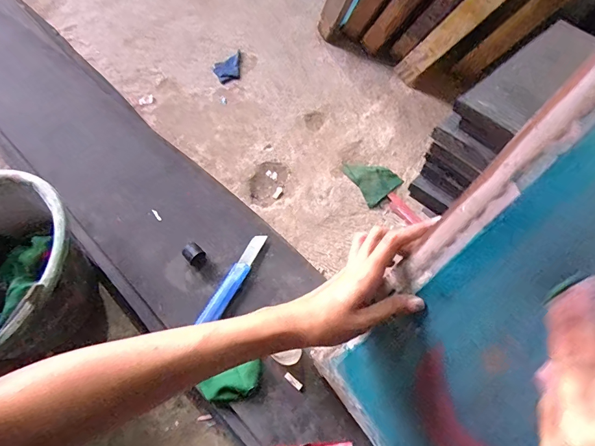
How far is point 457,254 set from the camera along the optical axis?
278mm

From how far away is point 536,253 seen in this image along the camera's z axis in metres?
0.244

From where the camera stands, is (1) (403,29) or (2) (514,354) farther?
(1) (403,29)

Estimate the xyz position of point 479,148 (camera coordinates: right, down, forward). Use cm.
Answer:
(13.6, -5.6, 28.8)

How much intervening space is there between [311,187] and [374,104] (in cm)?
21.2

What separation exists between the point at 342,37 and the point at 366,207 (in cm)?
37.9

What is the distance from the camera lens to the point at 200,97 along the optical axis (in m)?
0.731

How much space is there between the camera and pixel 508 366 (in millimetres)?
273

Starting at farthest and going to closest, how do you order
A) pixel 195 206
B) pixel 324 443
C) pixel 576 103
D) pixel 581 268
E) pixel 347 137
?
pixel 347 137 → pixel 195 206 → pixel 324 443 → pixel 581 268 → pixel 576 103

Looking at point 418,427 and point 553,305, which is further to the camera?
point 418,427

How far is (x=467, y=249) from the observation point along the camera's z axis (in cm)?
27.2

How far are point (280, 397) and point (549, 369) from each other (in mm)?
287

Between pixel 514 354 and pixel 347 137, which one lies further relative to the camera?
pixel 347 137

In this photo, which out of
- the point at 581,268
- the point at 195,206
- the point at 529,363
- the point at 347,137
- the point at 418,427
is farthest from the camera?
the point at 347,137

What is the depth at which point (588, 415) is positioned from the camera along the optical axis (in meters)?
0.220

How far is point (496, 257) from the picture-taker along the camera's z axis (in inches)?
10.28

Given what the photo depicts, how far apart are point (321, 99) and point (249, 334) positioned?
0.533 metres

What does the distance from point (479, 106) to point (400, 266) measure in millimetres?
134

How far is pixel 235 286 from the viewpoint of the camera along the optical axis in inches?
19.55

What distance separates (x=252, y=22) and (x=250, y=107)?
0.210 metres

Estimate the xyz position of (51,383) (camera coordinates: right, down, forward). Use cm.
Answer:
(-15.5, 10.1, 24.2)

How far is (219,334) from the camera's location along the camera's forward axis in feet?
0.947

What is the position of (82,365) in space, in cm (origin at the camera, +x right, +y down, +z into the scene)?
(-14.1, 9.4, 25.2)
